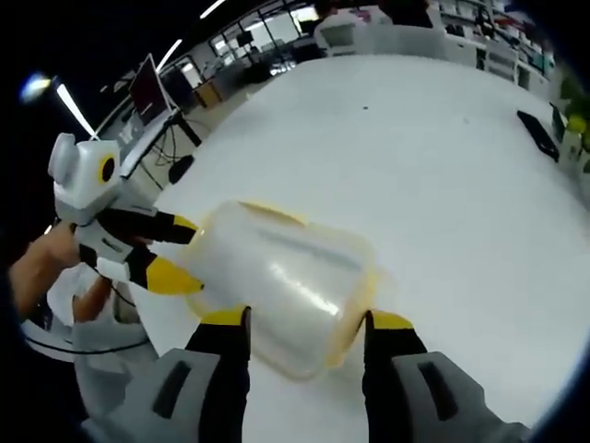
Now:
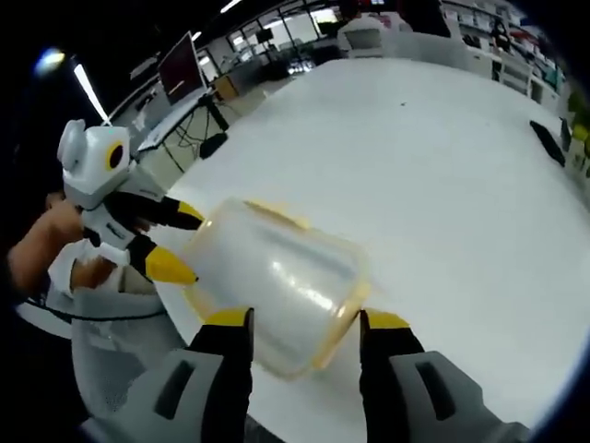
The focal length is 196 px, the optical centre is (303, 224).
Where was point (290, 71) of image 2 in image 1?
[273, 72]
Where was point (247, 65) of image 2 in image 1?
[230, 69]
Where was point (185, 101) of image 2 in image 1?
[156, 121]
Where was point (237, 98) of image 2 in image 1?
[220, 103]
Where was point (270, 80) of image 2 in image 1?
[253, 83]
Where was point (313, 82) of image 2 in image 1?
[281, 89]
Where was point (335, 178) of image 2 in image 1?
[281, 210]
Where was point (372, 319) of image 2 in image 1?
on the gripper
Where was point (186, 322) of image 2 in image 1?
[163, 349]
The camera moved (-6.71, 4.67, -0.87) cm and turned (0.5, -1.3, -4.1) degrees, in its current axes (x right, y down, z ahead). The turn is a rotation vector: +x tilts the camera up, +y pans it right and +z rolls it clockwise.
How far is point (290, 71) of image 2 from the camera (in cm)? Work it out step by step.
In image 1: (273, 72)
Lens distortion: too large to triangulate
Estimated depth ≈ 365.3 cm
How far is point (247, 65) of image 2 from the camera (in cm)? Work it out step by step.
In image 1: (230, 69)
Lens distortion: too large to triangulate
Estimated depth ≈ 348.5 cm
